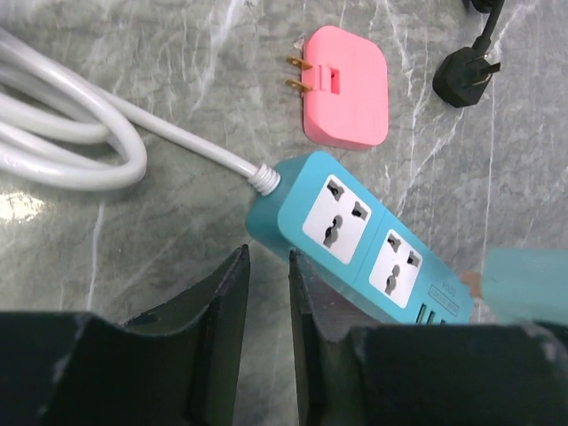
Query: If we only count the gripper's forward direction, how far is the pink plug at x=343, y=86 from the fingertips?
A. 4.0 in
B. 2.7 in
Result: A.
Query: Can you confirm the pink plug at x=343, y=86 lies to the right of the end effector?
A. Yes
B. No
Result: A.
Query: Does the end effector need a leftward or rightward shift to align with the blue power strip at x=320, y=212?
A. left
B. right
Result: B.
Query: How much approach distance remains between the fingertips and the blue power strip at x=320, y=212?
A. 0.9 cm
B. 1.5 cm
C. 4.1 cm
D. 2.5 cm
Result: D.
